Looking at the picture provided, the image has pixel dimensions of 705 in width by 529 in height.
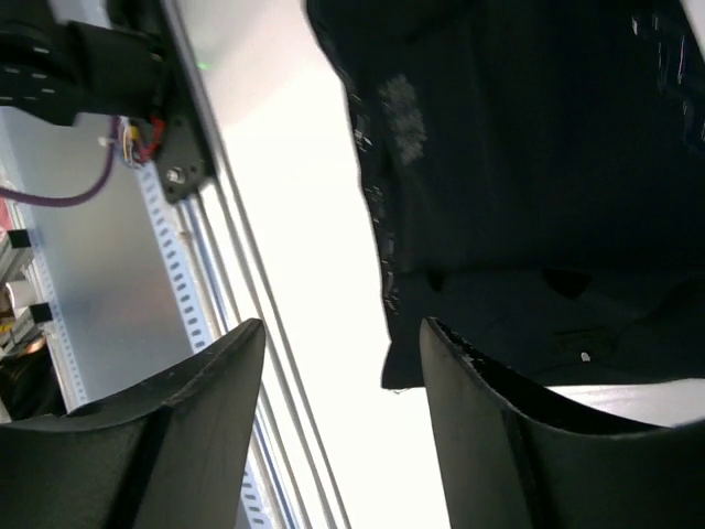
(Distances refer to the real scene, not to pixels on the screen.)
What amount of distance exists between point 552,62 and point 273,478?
13.66 inches

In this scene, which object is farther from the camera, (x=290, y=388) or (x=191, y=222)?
(x=191, y=222)

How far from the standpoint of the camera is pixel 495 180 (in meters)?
0.190

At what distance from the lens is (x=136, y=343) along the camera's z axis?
18.92 inches

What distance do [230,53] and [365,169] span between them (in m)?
0.150

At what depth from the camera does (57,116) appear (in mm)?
302

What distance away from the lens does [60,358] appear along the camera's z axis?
66.7 centimetres

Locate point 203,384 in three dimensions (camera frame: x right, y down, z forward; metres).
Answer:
(-0.030, 0.024, 0.088)

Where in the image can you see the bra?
(529, 165)

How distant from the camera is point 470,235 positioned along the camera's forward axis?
0.202 m

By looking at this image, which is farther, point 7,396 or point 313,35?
point 7,396

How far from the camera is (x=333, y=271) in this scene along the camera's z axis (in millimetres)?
278

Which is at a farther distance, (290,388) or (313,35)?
(290,388)

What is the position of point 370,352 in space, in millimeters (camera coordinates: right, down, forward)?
(11, 52, 269)

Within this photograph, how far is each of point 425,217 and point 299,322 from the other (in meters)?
0.134

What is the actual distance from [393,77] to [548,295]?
12.7 centimetres

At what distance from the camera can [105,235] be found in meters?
0.485

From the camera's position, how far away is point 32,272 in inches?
26.99
